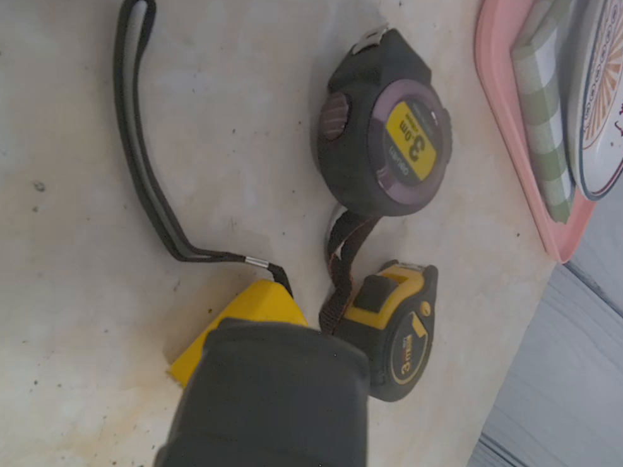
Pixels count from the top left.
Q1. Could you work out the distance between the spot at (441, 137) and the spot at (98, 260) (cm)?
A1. 15.2 cm.

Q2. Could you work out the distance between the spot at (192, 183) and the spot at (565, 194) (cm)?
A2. 32.6 cm.

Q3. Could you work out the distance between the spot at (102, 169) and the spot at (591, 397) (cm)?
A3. 53.0 cm.

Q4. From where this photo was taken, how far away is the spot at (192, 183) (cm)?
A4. 15.6 cm.

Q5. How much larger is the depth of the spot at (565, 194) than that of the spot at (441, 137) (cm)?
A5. 17.2 cm.

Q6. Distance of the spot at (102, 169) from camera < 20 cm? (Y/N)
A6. Y.

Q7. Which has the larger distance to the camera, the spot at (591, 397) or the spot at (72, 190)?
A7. The spot at (591, 397).

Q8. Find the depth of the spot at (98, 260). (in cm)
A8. 13.5 cm.

